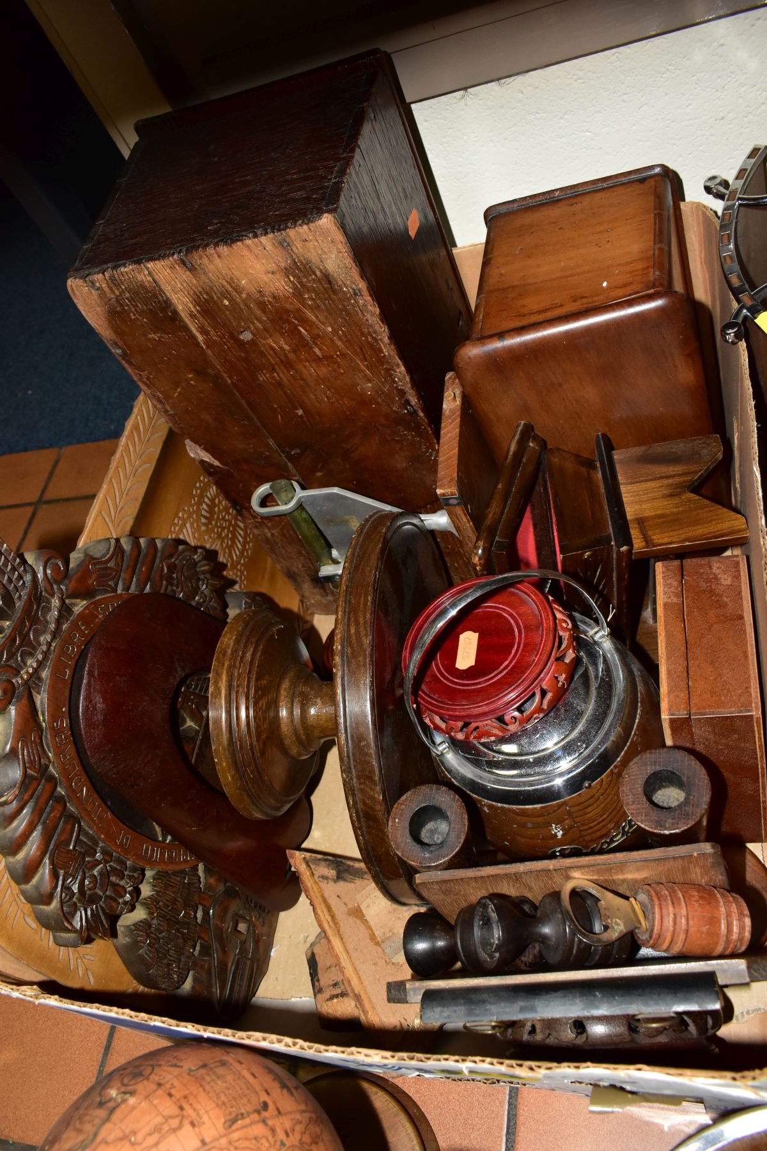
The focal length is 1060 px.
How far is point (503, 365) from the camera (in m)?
0.78
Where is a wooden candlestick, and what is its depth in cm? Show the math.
Position in the image: (431, 829)
Endpoints: (408, 792), (454, 867)
Span in pixels = sqrt((454 - 408)^2 + (867 - 792)^2) = 88 px
Physical span: about 5.3 cm
Depth = focal length * physical span / span in pixels = 1060 * 5.3 / 88 = 63.8 cm
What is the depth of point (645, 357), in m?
0.76
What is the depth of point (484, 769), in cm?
66.0
